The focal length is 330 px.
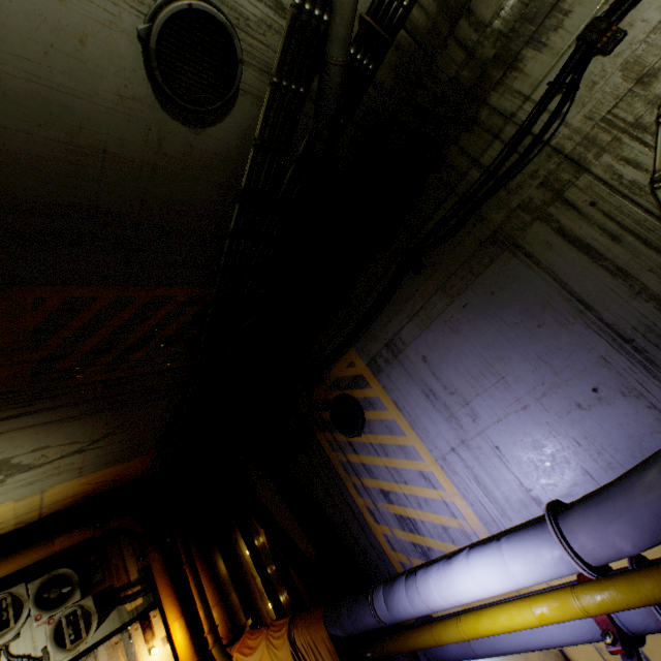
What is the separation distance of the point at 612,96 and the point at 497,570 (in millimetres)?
5044

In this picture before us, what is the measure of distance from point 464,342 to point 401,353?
1.04 metres

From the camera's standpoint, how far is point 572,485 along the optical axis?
395 centimetres

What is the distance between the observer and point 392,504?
575cm

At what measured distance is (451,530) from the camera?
5047 millimetres

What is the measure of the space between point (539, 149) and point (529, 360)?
2503 millimetres

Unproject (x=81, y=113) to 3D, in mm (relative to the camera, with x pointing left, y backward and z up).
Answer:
(2053, -2721, 1790)

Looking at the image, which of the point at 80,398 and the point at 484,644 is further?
the point at 80,398

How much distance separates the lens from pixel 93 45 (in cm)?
247

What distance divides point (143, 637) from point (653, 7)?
13259mm

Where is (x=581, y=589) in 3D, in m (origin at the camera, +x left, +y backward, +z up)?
(-2.37, -3.11, -2.43)

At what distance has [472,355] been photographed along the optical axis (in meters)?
4.60

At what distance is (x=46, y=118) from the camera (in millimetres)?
2633

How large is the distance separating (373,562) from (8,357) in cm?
657

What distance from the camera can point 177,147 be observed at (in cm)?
332

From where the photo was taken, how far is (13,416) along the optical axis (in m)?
4.93

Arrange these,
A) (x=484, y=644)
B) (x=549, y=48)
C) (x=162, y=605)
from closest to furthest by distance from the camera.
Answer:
(x=549, y=48), (x=484, y=644), (x=162, y=605)

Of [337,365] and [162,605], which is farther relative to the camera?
[162,605]

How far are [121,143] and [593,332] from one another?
205 inches

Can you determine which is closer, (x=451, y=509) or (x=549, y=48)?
(x=549, y=48)

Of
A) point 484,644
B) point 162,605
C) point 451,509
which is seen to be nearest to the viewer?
point 484,644

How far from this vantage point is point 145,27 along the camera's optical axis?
251 cm

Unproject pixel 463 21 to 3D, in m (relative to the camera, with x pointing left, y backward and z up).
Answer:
(-1.59, -3.96, 3.71)
